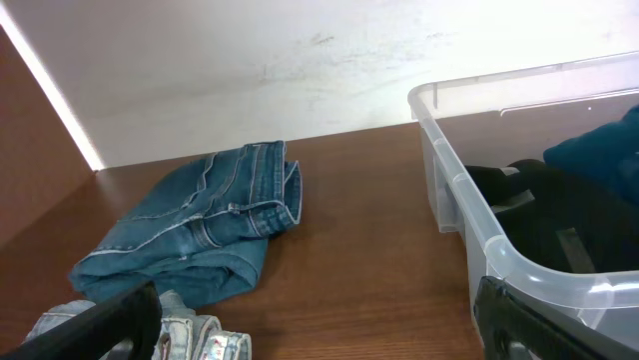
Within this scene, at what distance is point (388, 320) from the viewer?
27.1cm

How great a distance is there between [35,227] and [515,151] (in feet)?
2.371

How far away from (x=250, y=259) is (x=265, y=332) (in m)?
0.069

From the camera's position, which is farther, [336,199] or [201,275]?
[336,199]

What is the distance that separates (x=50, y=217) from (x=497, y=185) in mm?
678

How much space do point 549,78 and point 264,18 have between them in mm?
422

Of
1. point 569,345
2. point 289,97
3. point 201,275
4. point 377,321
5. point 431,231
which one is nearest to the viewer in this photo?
point 569,345

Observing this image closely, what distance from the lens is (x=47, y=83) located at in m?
0.608

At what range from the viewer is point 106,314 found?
0.072 m

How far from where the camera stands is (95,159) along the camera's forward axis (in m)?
0.687

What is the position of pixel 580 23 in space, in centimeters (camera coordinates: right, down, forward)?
(41.6, -25.1, 51.4)

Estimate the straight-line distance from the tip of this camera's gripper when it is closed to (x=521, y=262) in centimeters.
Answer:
9.3

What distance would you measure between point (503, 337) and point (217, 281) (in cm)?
29.0

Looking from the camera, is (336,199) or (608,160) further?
(336,199)

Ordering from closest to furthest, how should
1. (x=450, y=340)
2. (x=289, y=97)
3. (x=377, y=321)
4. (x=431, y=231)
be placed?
(x=450, y=340), (x=377, y=321), (x=431, y=231), (x=289, y=97)

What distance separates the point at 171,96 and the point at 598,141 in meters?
0.639

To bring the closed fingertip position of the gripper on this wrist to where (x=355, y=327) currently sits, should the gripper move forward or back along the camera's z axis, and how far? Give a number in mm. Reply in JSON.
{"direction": "forward", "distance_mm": 176}

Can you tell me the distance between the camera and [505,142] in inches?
14.27

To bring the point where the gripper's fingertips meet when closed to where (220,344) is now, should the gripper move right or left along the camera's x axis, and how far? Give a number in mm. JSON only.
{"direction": "left", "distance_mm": 73}

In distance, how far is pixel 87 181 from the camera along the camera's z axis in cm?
65.8

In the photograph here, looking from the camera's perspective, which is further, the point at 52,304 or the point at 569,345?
the point at 52,304

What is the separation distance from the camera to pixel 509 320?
0.259 feet

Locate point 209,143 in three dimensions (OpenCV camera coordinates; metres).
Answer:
(-0.227, -0.075, 0.658)

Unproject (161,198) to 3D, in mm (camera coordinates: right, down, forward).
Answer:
(-210, 23, 424)

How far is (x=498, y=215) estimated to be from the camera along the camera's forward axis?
268 mm

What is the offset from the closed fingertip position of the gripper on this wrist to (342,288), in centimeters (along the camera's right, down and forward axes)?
(2.2, 6.9, 21.3)

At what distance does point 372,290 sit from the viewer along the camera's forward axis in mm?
301
